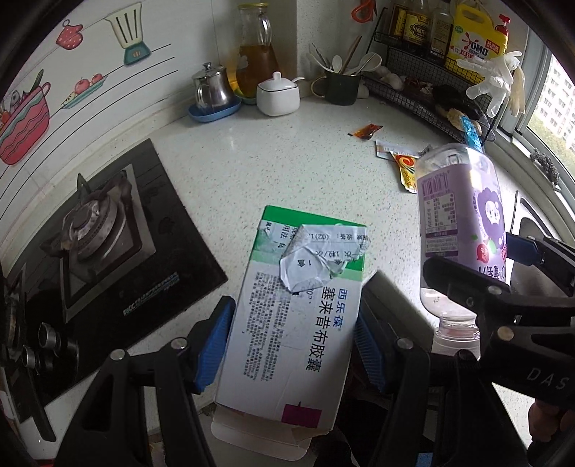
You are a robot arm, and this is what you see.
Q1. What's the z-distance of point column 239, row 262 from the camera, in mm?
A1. 241 millimeters

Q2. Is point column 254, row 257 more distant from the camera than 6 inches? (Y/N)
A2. N

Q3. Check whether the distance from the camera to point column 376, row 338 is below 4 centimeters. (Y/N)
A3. N

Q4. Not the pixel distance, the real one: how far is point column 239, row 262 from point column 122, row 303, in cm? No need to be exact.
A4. 16 centimeters

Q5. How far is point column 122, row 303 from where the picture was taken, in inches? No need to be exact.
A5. 8 inches

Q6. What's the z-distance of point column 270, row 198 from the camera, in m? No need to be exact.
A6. 0.29 meters

